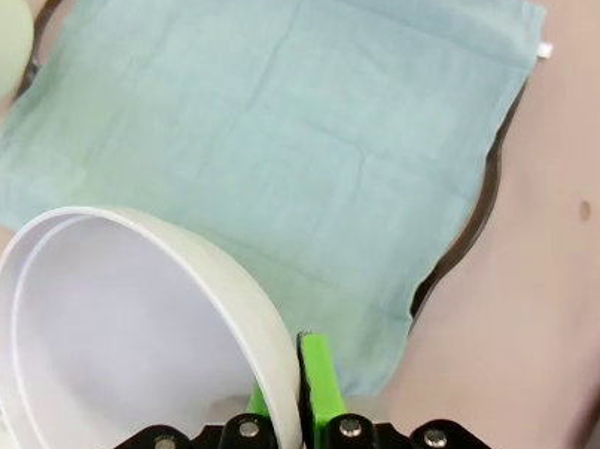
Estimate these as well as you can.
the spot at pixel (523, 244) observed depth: 0.406 m
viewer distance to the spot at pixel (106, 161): 0.436 m
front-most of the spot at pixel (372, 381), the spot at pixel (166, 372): the spot at pixel (166, 372)
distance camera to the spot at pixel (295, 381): 0.125 m
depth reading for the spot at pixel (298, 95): 0.424 m
